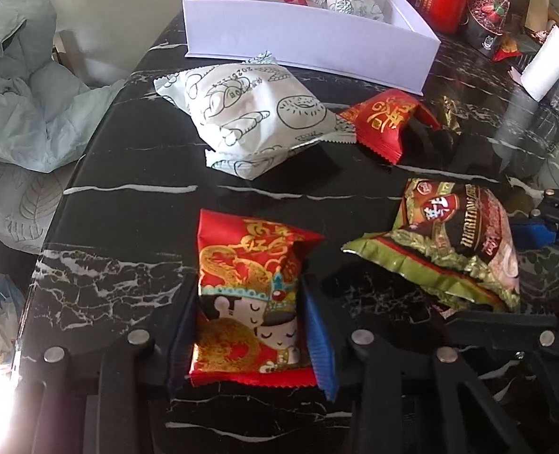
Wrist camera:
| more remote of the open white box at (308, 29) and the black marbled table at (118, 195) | The open white box. |
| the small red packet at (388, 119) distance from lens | 6.7 in. |
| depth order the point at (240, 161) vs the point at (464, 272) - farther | The point at (240, 161). |
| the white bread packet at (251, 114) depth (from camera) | 5.5 in. |
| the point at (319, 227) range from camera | 5.9 in. |
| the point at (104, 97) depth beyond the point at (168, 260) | 15.0 in. |
